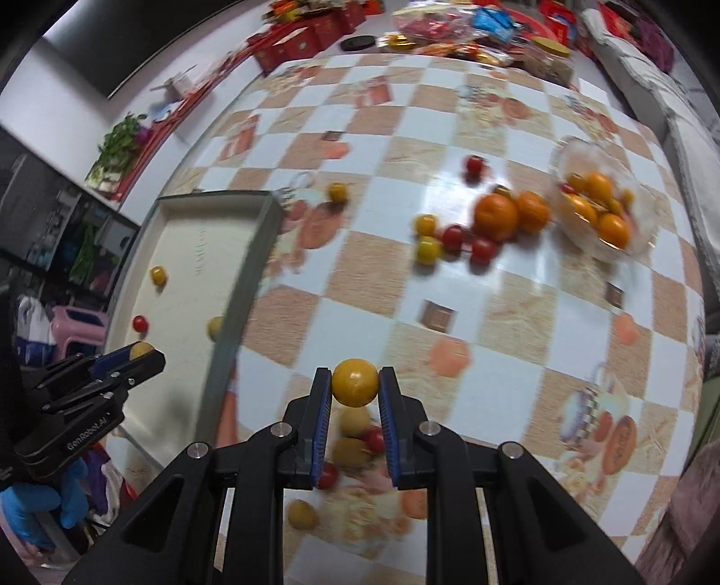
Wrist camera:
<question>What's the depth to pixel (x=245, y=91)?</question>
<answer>Looks like 138 centimeters.</answer>
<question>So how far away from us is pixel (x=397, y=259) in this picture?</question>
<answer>22 centimeters from the camera.</answer>
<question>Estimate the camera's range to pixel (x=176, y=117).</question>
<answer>Roughly 103 centimeters from the viewpoint.</answer>
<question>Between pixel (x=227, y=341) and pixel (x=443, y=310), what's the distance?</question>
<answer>I'd say 18 centimeters.</answer>
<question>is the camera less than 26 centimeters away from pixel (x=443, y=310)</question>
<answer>yes</answer>
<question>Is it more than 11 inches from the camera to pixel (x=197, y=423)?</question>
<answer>no</answer>
